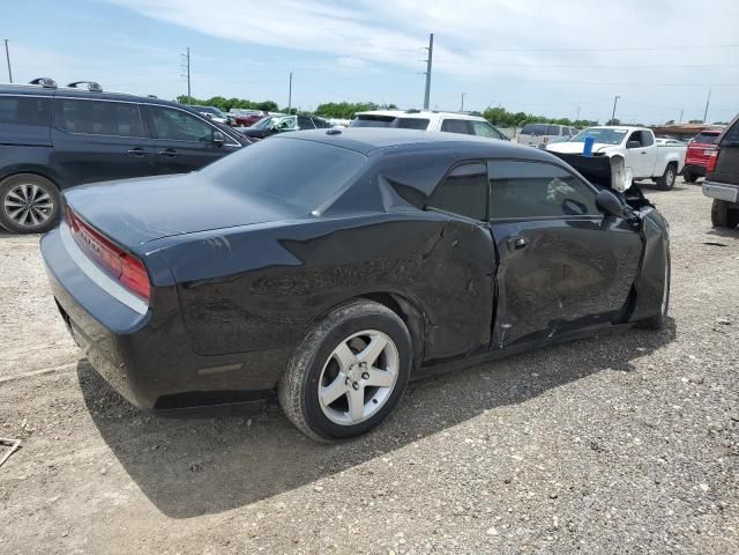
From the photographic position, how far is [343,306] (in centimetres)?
290

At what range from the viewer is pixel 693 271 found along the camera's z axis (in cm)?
704

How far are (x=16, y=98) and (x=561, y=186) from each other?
6371 mm

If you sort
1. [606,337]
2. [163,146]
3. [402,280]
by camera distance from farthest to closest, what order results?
[163,146], [606,337], [402,280]

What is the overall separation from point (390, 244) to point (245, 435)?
1227 mm

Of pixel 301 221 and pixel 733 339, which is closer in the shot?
pixel 301 221

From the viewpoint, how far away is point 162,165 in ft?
26.2

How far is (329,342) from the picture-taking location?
110 inches

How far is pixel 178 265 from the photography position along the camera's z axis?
8.00 ft

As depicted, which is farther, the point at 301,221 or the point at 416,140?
the point at 416,140

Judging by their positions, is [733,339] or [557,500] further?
[733,339]

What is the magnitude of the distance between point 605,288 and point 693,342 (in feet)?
3.57

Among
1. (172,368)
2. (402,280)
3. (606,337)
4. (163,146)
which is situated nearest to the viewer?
(172,368)

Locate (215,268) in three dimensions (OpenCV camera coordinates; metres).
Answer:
(-0.63, -0.04, 2.51)

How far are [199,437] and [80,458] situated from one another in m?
0.54

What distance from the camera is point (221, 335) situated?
2562mm

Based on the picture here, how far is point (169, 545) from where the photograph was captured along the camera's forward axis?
2.34m

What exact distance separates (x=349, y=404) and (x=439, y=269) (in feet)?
2.75

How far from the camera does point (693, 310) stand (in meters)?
5.51

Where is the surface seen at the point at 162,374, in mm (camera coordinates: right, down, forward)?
(-845, 393, 2482)

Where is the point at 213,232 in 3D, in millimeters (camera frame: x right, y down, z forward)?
(-669, -190, 2604)

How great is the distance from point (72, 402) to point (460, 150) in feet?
8.40

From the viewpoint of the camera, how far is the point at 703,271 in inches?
278
